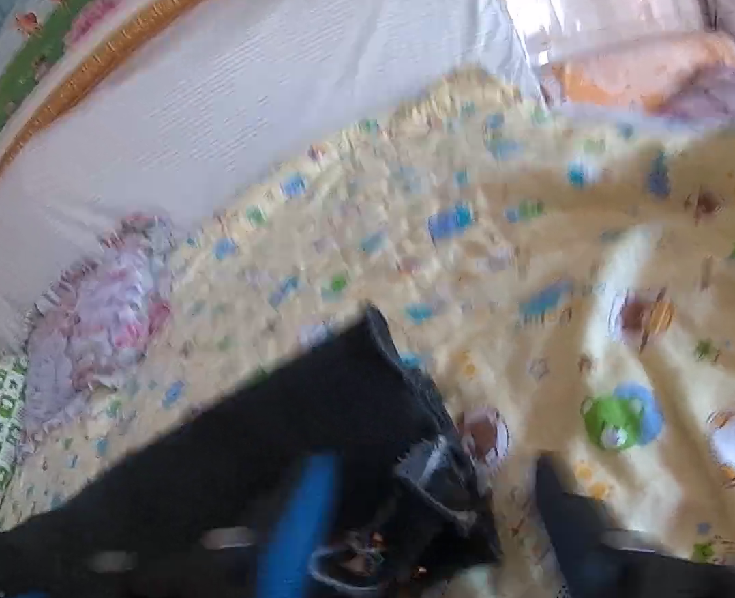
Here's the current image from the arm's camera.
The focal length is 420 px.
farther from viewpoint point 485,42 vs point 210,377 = point 485,42
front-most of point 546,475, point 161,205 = point 546,475
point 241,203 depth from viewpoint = 0.613 m
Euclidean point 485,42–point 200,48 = 0.471 m
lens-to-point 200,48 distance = 0.573 m
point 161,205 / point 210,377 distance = 0.457 m
